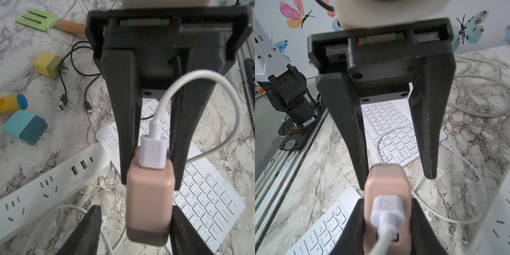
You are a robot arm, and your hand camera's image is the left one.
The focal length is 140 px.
> How long is a straight line from the fingertips to the power strip at <25, 198>? I need it in millimetres.
165 mm
